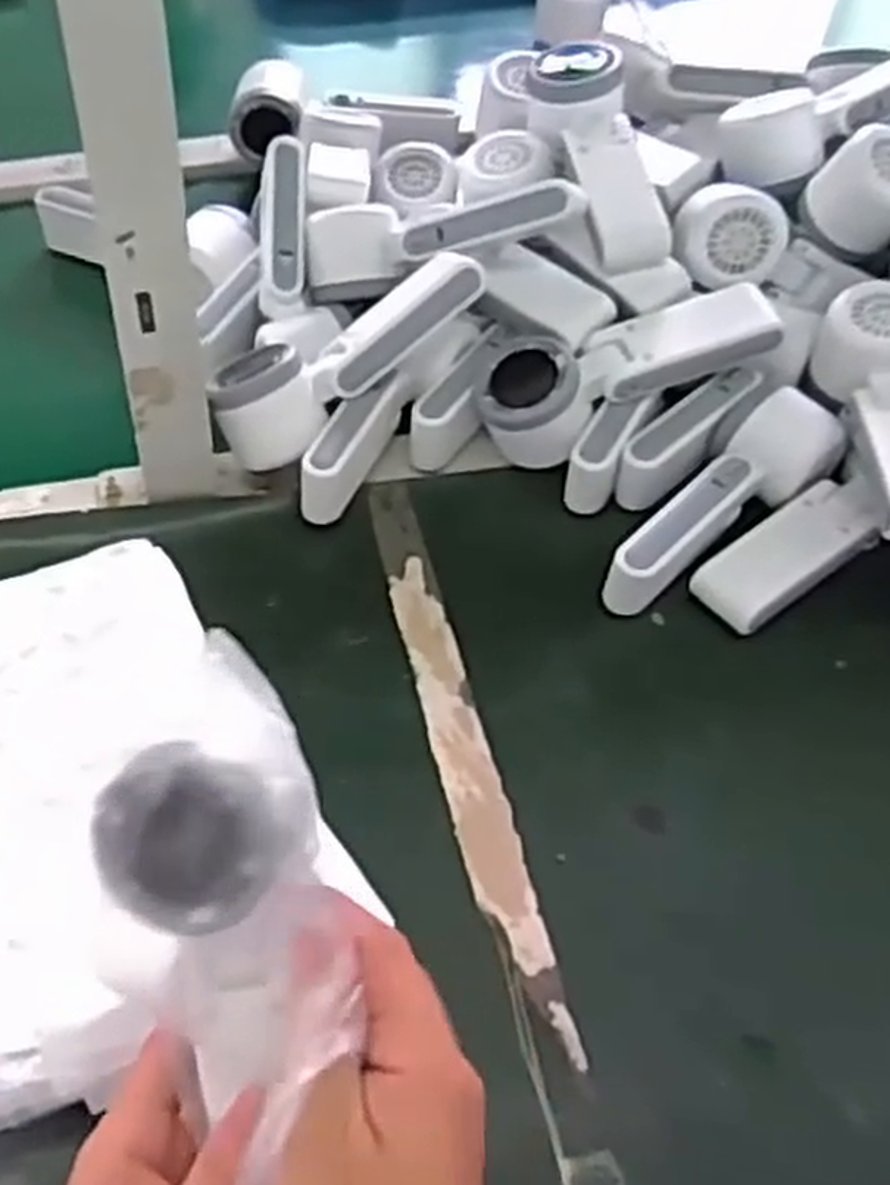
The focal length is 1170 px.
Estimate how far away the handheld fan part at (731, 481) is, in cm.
63.1
